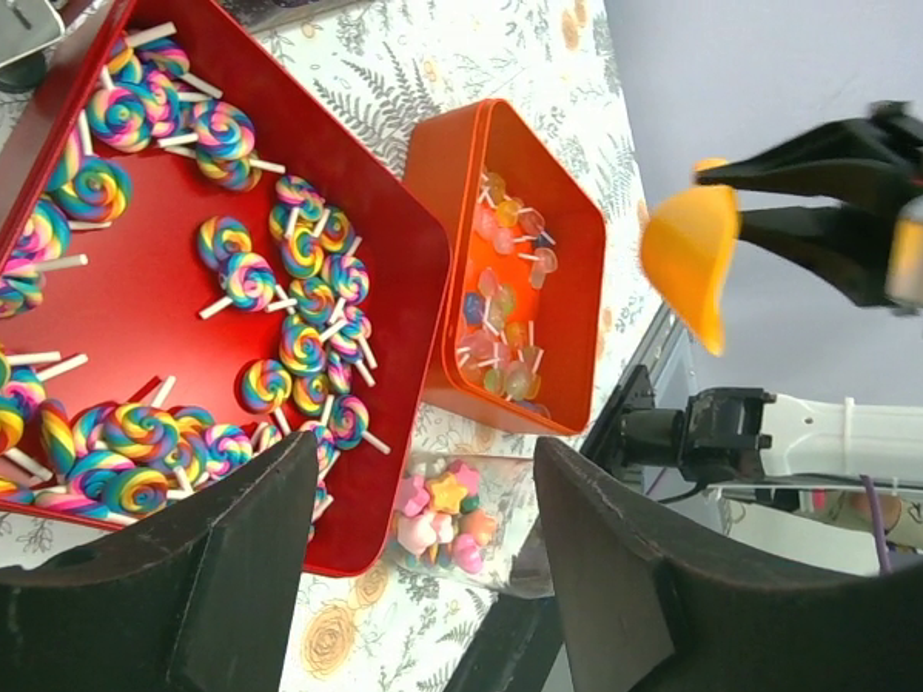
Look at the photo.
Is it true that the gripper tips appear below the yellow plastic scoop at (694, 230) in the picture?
yes
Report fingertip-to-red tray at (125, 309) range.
16.0 centimeters
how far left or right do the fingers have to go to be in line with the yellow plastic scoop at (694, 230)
12.7 centimeters right
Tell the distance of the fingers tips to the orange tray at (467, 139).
26.3 centimeters
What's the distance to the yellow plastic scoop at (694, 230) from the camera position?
28.8 centimeters
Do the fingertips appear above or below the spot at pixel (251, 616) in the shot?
above
